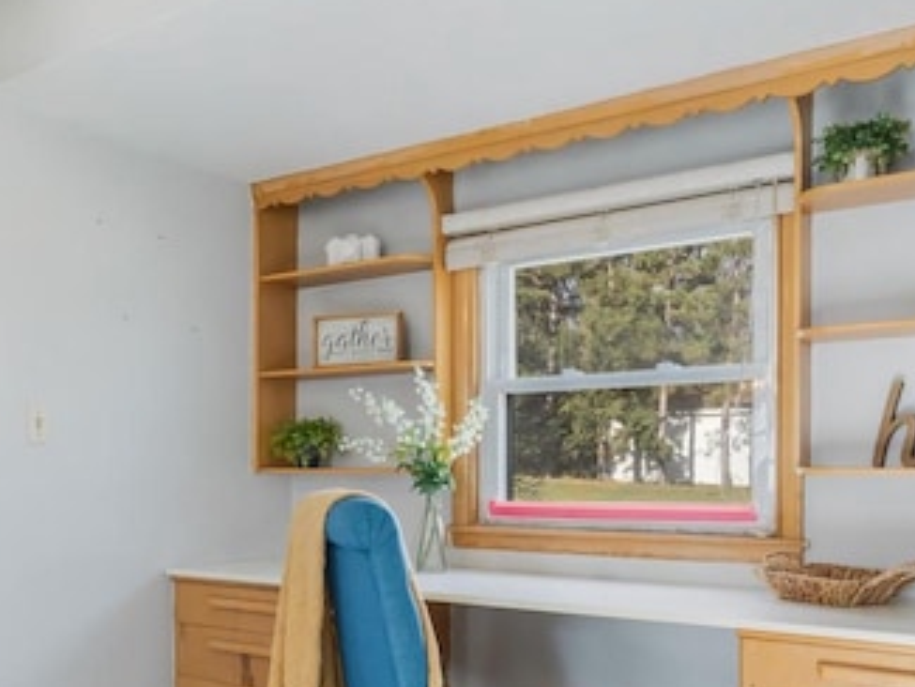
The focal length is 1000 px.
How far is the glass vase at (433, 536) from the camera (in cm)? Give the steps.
Edges: (432, 491), (431, 572)
Real size: about 23.4 cm
Size in the image = sqrt((432 - 431)^2 + (572 - 491)^2) = 81 px
Depth = focal length * real size / size in the image = 1000 * 23.4 / 81 = 288.9 cm
